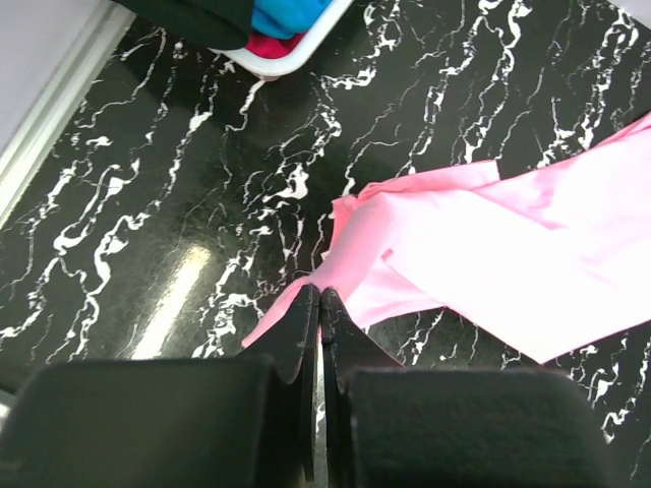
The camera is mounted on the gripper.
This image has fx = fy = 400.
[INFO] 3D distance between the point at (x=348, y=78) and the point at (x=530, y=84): 9 inches
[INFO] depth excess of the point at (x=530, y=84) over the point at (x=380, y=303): 3 inches
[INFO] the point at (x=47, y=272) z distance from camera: 15 inches
